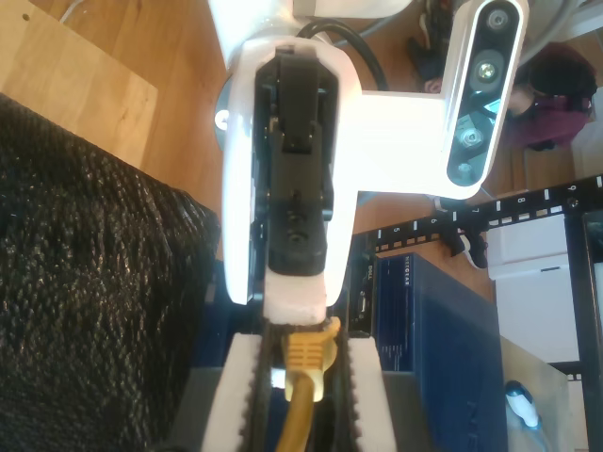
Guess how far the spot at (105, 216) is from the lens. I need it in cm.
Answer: ~55.9cm
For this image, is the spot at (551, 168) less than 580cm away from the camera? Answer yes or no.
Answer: yes
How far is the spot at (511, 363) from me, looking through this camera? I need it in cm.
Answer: ~79.0cm
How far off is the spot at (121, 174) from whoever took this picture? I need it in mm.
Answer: ~584mm
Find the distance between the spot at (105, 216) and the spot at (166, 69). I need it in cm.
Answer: ~140.7cm
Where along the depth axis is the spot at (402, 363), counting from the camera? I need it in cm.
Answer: ~55.0cm
